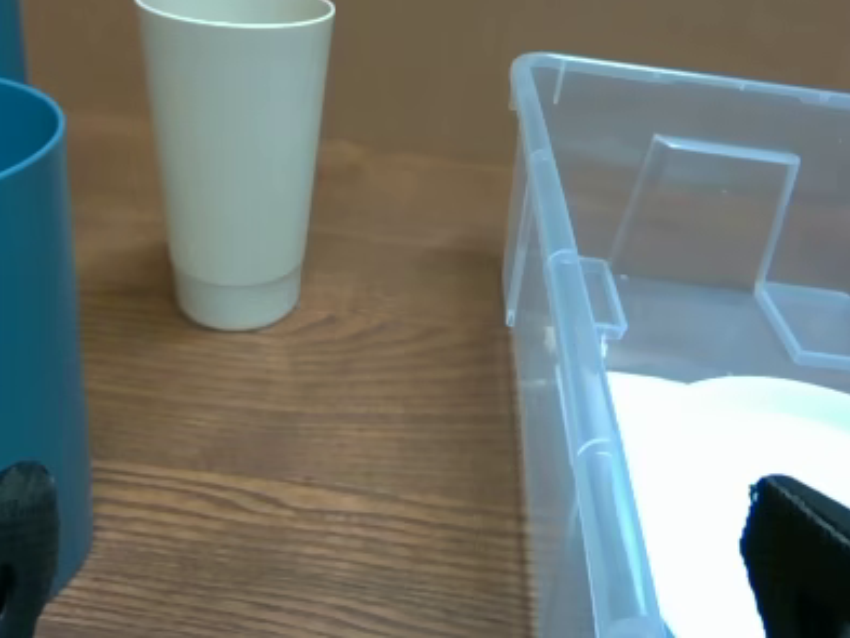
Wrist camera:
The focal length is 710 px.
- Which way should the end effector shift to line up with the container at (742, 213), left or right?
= right
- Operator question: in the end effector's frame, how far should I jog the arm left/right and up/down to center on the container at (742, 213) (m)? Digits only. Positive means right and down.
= [0.212, 0.101]
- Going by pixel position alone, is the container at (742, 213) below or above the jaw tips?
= Above.
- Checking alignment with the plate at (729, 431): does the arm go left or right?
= right
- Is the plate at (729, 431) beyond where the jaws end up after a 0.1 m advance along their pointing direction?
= Yes.
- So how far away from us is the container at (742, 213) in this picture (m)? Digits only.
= 0.442
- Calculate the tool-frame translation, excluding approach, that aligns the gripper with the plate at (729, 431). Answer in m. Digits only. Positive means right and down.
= [0.147, 0.140]
